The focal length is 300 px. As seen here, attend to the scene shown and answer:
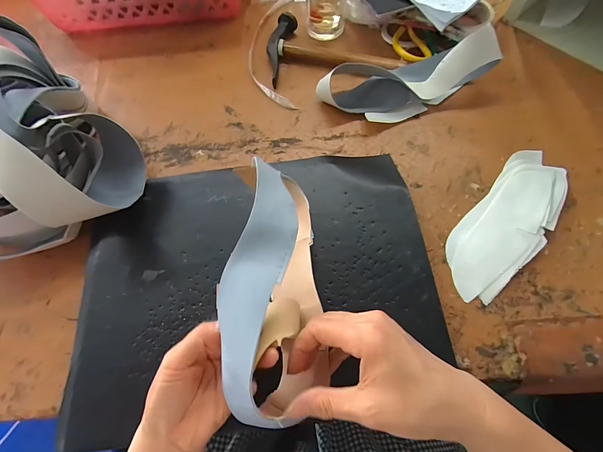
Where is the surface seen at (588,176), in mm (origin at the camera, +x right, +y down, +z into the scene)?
(391, -67, 413)

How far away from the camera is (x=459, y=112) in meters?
0.47

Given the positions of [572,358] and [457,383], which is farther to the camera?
[572,358]

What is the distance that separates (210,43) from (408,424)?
24.72 inches

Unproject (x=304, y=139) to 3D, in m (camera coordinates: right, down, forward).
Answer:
(0.004, -0.132, 0.465)

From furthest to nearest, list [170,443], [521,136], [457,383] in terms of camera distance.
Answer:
[521,136], [170,443], [457,383]

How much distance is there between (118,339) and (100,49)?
0.53 m

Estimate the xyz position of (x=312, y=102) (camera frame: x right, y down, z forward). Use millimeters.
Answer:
(18, -200, 492)

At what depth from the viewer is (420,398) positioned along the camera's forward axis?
200 millimetres

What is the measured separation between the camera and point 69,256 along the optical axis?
397 millimetres

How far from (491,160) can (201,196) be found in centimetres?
41.2

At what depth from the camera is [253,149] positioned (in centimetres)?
46.1

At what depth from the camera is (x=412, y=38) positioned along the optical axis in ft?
1.72

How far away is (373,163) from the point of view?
43.6cm

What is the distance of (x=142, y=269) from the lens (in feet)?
1.22

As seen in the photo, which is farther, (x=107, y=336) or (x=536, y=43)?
(x=536, y=43)

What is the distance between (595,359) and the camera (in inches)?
12.71

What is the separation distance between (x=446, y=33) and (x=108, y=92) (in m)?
0.58

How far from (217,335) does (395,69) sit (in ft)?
1.55

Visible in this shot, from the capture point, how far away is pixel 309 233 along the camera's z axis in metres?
0.35

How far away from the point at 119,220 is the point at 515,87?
2.073 ft

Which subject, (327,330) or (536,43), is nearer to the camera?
(327,330)

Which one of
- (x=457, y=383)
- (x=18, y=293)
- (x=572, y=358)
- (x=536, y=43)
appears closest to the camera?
(x=457, y=383)
